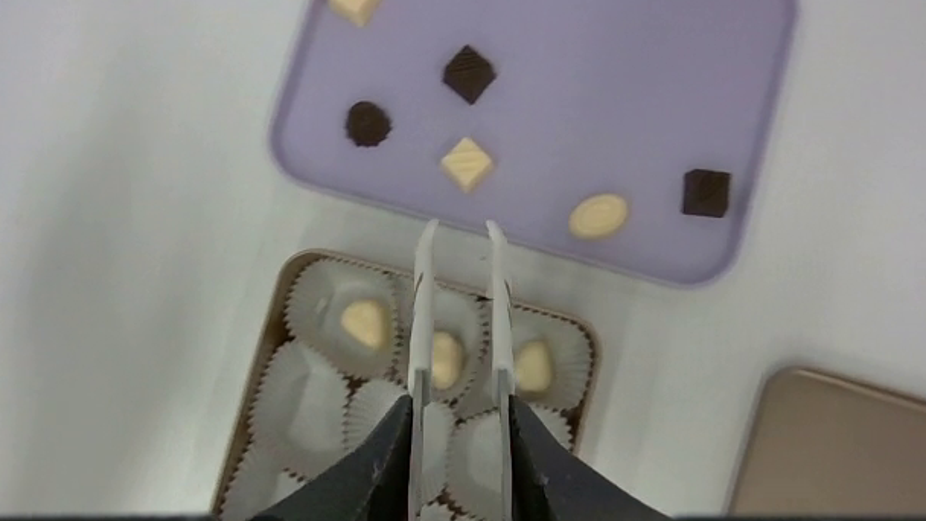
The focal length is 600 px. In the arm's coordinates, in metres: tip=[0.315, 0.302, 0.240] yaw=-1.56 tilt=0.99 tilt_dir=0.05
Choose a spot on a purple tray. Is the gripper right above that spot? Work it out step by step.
Purple tray: at (641, 69)
Spot straight below the gripper: (482, 406)
Gap right in the picture ≈ 0.105 m
Gap up in the picture ≈ 0.216 m
Picture right, in the arm's axes = (cos(yaw), sin(yaw)) = (cos(-1.56), sin(-1.56)) = (0.011, -1.000)
Picture up, in the arm's axes = (-sin(yaw), cos(yaw)) = (1.000, 0.011)
Move = gap right · picture right + gap up · picture up = 0.105 · (0.011, -1.000) + 0.216 · (1.000, 0.011) = (0.217, -0.103) m
Goal = tip + move = (0.315, 0.302) + (0.217, -0.103) = (0.532, 0.199) m
Length of the move = √(0.217² + (-0.103)²) = 0.240 m
Lined up (within 0.02 m)? 0.240 ≥ 0.02, so no
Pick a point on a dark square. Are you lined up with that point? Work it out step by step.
Dark square: at (468, 75)
Spot straight below the gripper: (482, 406)
Gap right in the picture ≈ -0.007 m
Gap up in the picture ≈ 0.207 m
Picture right, in the arm's axes = (cos(yaw), sin(yaw)) = (cos(-1.56), sin(-1.56)) = (0.011, -1.000)
Picture up, in the arm's axes = (-sin(yaw), cos(yaw)) = (1.000, 0.011)
Move = gap right · picture right + gap up · picture up = -0.007 · (0.011, -1.000) + 0.207 · (1.000, 0.011) = (0.207, 0.009) m
Goal = tip + move = (0.315, 0.302) + (0.207, 0.009) = (0.522, 0.311) m
Length of the move = √(0.207² + 0.009²) = 0.207 m
Lined up (within 0.02 m)? 0.207 ≥ 0.02, so no
